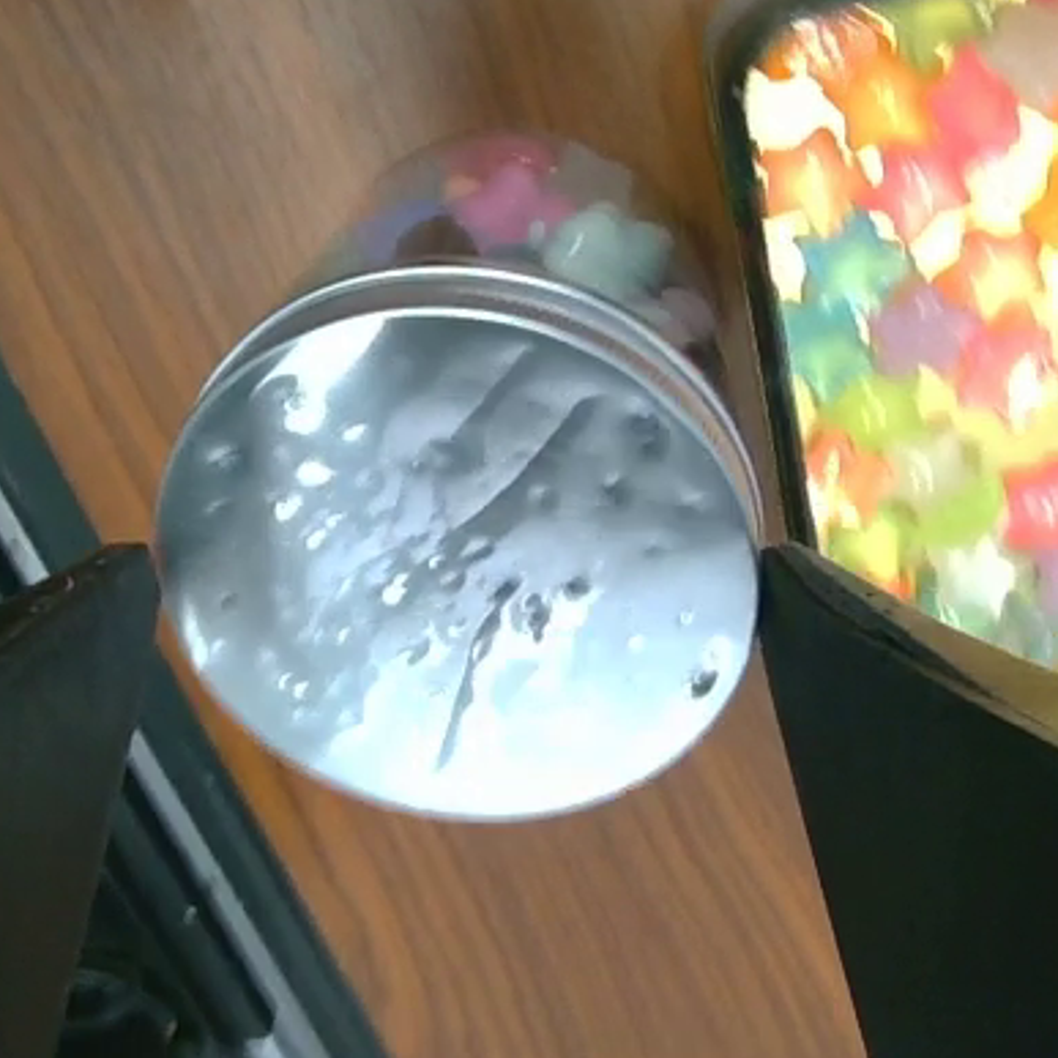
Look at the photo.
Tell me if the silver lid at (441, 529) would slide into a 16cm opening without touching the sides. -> Yes
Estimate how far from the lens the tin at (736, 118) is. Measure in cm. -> Somewhere near 16.3cm.
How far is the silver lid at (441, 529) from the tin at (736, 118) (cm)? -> Close to 7.7cm.
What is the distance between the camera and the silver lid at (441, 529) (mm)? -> It's 145mm away.
